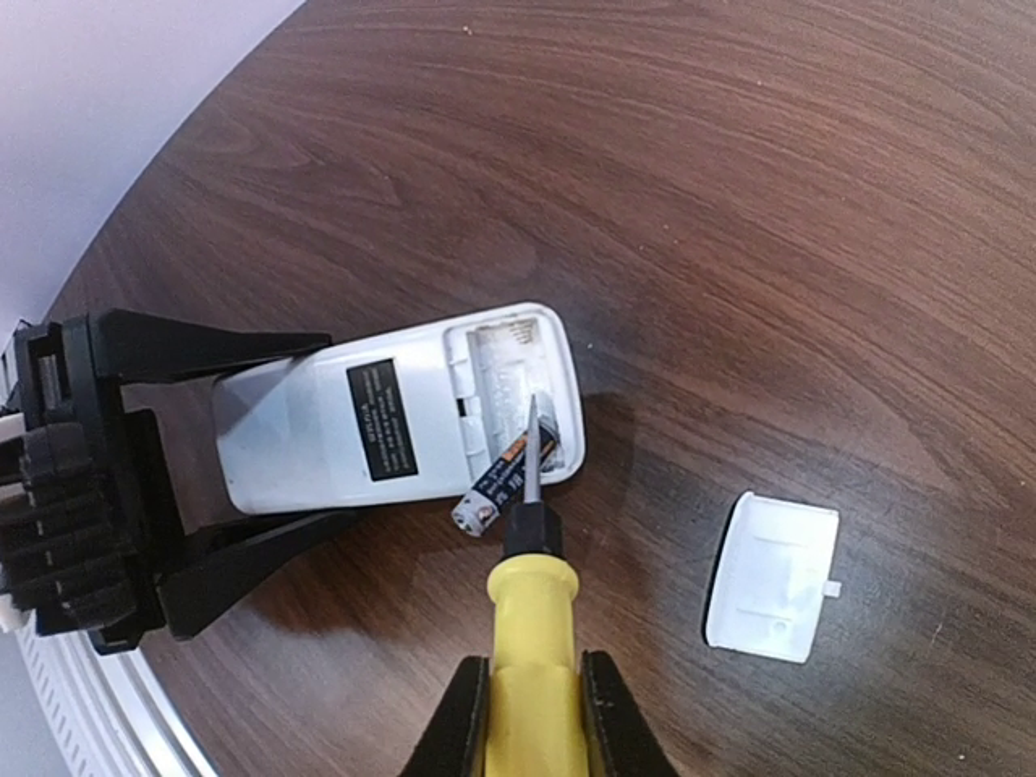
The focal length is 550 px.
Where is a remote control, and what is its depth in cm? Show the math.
Pixel: (373, 424)
Edges: (386, 334), (409, 501)
Size in the image = √((409 − 386)² + (501 − 334)²) = 169 px
Real size ≈ 5.3 cm
Depth = focal length × real size ÷ size in the image = 550 × 5.3 ÷ 169 = 17.2 cm
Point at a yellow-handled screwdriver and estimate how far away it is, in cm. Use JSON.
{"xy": [530, 624], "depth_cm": 9.3}
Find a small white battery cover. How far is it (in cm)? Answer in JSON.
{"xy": [774, 577], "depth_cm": 15.0}
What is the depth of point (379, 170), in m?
0.278
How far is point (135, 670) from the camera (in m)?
0.212
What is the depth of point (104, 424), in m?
0.122
